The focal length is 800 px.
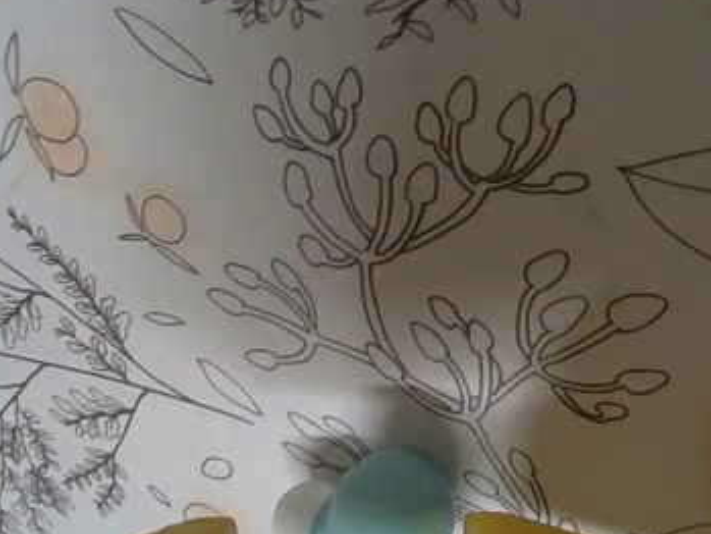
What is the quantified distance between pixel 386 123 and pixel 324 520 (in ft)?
0.185

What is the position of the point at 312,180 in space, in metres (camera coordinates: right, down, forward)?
(-0.005, -0.010, 0.090)

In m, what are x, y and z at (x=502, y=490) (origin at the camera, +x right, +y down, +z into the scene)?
(0.018, 0.028, 0.100)

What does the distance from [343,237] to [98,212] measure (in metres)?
0.036

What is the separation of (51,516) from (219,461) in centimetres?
4.9

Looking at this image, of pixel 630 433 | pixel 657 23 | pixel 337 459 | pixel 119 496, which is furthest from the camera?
pixel 119 496

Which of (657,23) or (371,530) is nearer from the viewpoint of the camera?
(657,23)

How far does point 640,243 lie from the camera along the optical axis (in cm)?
7.8

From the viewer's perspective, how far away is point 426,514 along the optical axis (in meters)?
0.098

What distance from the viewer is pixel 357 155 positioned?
3.39 inches

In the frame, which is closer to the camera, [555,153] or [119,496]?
[555,153]

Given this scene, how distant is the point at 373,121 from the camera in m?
0.083

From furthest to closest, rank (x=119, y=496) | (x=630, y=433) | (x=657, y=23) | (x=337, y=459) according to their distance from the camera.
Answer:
(x=119, y=496), (x=337, y=459), (x=630, y=433), (x=657, y=23)

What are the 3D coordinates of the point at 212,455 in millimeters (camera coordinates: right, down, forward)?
(-22, 28, 120)

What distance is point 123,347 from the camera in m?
0.117

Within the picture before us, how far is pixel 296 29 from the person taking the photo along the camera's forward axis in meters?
0.082

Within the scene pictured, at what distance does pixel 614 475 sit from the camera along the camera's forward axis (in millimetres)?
92

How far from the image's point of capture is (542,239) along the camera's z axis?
82 millimetres

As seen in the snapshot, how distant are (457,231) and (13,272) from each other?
2.83 inches

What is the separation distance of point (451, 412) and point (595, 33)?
0.158ft

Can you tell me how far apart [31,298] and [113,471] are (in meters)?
0.033

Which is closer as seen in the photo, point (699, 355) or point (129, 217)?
point (699, 355)

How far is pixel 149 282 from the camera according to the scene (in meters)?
0.108
